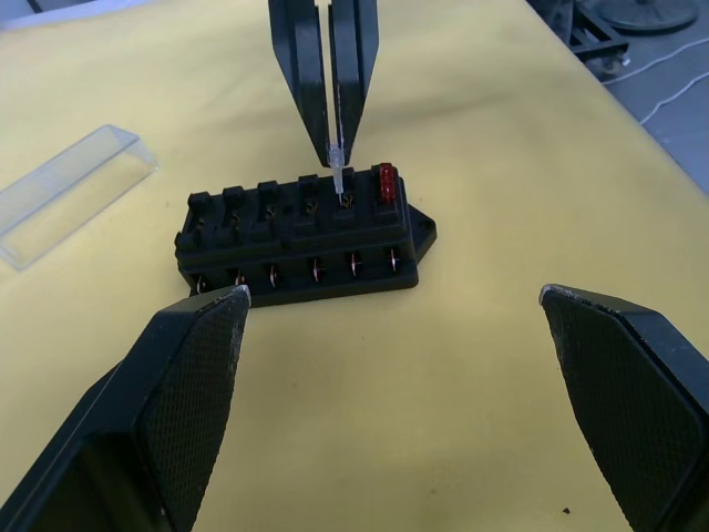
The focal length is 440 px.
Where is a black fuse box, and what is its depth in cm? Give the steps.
Pixel: (286, 241)
Endpoints: (176, 254), (432, 220)
Size in pixels = √((432 − 176)² + (254 − 220)²) = 258 px
Actual size ≈ 10.0 cm
Distance from the camera = focal length × actual size ÷ size in pixels = 440 × 10.0 ÷ 258 = 17.1 cm
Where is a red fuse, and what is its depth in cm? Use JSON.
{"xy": [388, 182], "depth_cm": 15.6}
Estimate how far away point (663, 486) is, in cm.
6.3
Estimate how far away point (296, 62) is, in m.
0.14
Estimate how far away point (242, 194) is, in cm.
17.5
